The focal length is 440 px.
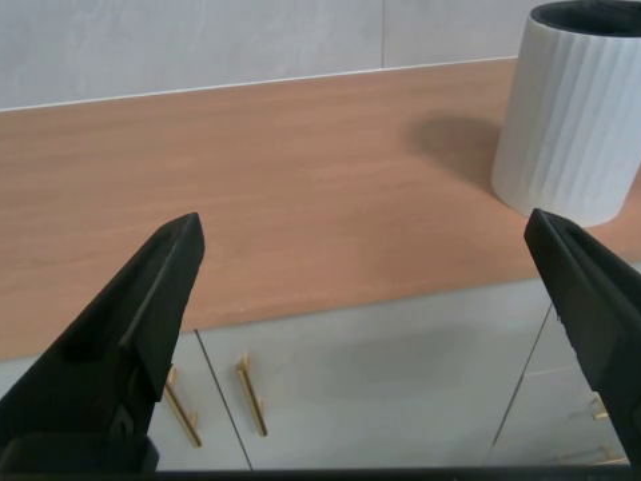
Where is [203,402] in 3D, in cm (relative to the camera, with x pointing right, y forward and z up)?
(-13.1, 48.5, -18.2)

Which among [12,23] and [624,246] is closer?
[624,246]

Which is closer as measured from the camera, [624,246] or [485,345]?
[624,246]

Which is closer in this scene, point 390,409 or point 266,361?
point 266,361

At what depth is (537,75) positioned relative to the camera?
1.350ft

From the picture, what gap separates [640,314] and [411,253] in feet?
1.172

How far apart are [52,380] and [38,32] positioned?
88.7 cm

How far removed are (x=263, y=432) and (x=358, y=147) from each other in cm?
40.6

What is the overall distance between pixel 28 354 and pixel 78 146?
409 millimetres

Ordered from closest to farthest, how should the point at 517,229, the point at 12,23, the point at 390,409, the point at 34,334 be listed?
the point at 34,334, the point at 517,229, the point at 390,409, the point at 12,23

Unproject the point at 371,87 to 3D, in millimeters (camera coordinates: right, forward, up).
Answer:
(97, 806, 285)

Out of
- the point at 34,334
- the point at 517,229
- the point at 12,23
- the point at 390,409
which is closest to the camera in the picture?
the point at 34,334

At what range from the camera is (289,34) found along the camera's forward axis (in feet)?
2.645

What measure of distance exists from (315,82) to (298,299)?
56.8 cm

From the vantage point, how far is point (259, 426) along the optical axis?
537 mm

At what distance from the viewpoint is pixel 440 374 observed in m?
0.545

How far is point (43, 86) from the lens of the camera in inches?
31.75

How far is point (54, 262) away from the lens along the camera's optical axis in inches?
18.28

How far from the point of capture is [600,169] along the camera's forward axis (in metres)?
0.410

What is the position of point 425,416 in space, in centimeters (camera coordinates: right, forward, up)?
(15.5, 62.8, -26.0)

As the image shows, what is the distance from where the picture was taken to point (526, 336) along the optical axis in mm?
514

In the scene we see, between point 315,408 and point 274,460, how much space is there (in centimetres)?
15.6

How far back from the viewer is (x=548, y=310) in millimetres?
484
